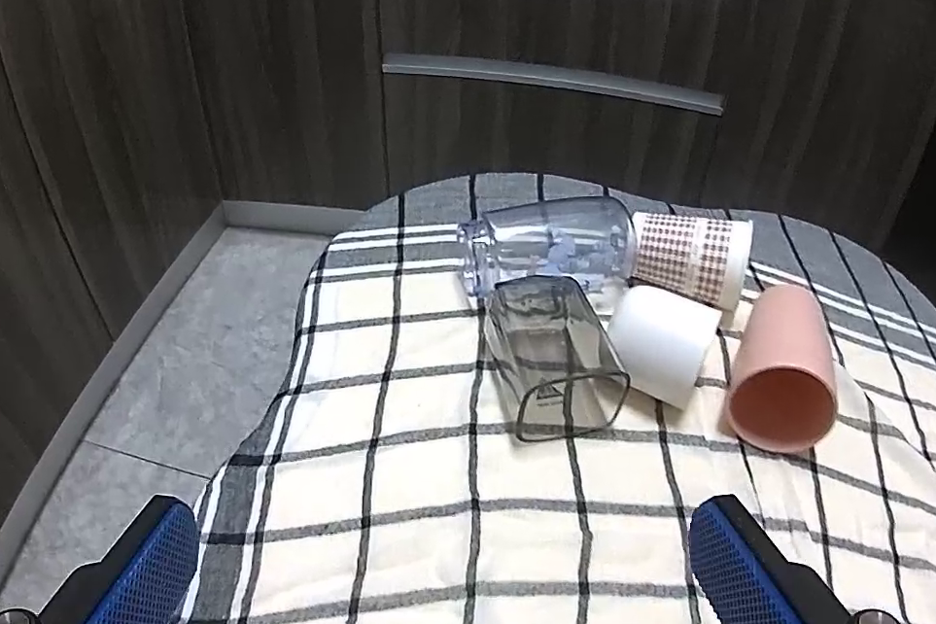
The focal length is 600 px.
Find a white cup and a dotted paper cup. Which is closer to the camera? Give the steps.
White cup: at (662, 343), depth ≈ 34.1 cm
Dotted paper cup: at (694, 256), depth ≈ 40.8 cm
Compare the depths: 34.1 < 40.8
Answer: white cup
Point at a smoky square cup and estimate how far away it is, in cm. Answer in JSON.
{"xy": [553, 369], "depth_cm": 32.5}
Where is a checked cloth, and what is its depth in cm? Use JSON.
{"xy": [451, 596], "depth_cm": 28.5}
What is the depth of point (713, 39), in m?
0.81
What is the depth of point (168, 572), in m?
0.09
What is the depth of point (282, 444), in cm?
35.0
